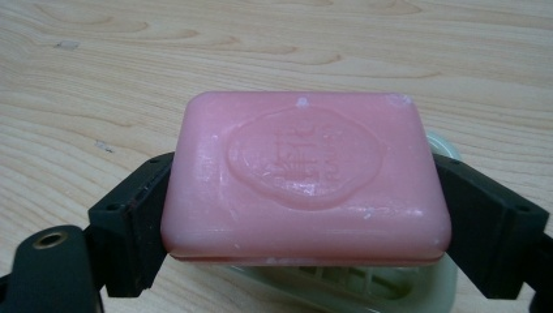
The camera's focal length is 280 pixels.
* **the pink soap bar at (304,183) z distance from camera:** 0.08 m
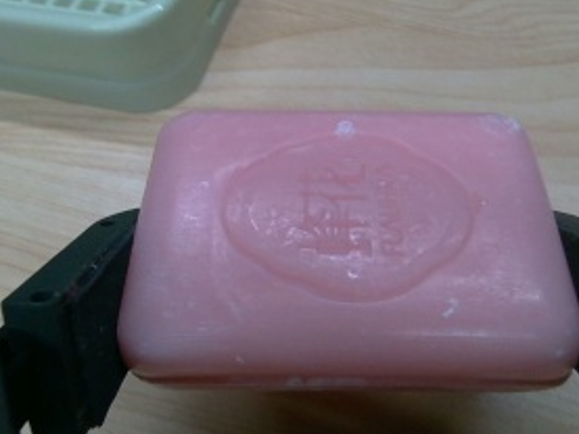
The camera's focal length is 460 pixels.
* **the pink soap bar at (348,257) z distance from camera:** 0.07 m
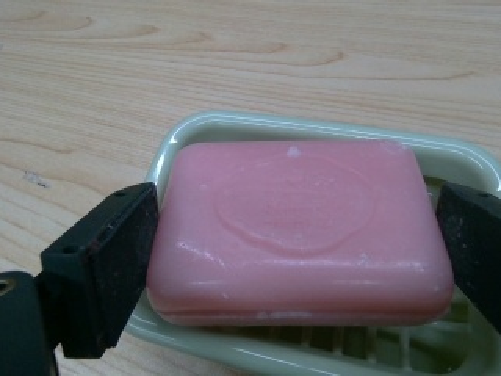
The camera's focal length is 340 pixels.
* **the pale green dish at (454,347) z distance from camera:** 0.10 m
